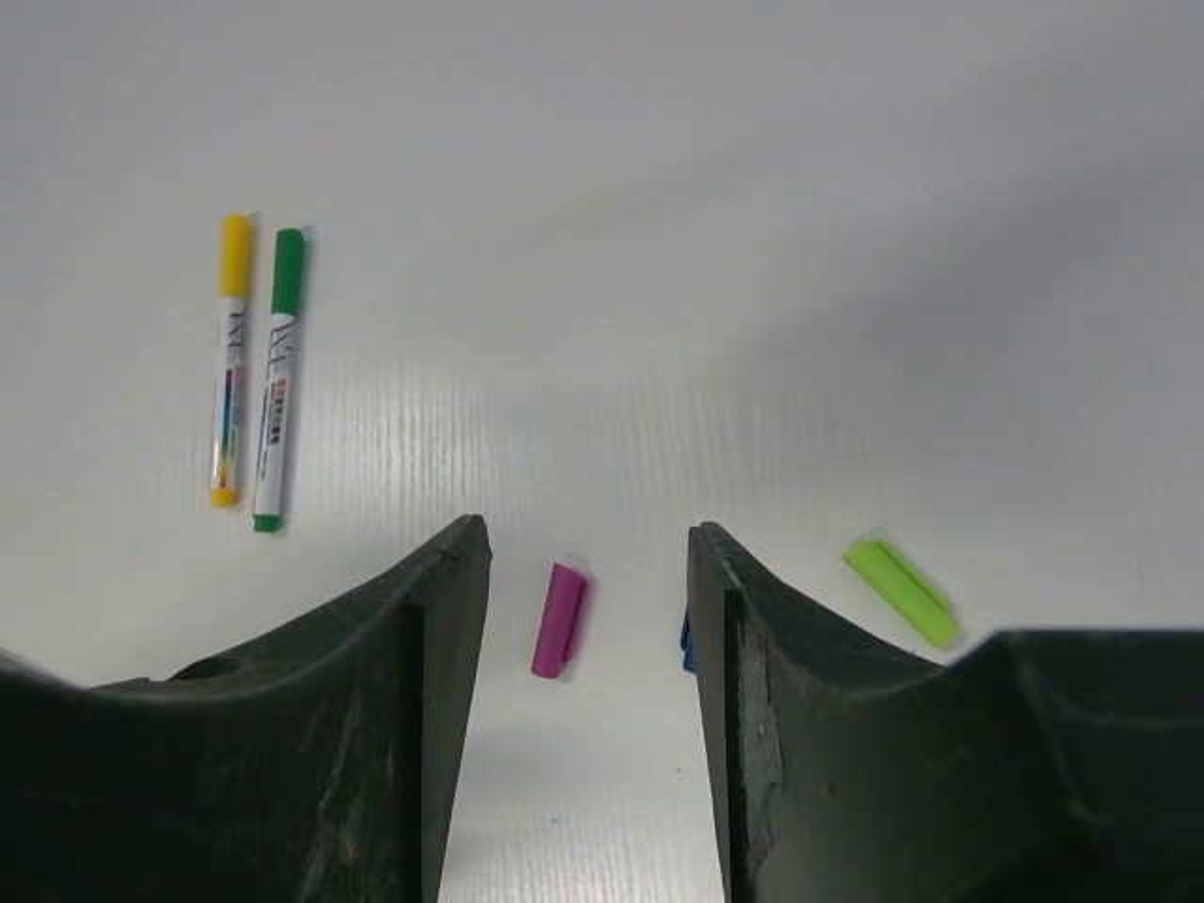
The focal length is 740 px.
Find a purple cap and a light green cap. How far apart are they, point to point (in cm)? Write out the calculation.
Purple cap: pixel (559, 619), depth ≈ 27.4 cm
Light green cap: pixel (900, 587), depth ≈ 24.5 cm
Gap in the image plane ≈ 11.7 cm
Depth gap = 27.4 − 24.5 = 2.9 cm
Total distance = √(gap in the image plane² + depth gap²) = √(11.7² + 2.9²) = 12.1 cm
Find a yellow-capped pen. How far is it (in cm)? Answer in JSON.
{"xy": [228, 358], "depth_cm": 34.3}
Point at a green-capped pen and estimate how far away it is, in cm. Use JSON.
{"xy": [279, 377], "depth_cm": 33.4}
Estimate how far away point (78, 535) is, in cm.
35.6
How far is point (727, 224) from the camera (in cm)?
29.3
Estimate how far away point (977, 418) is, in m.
0.254
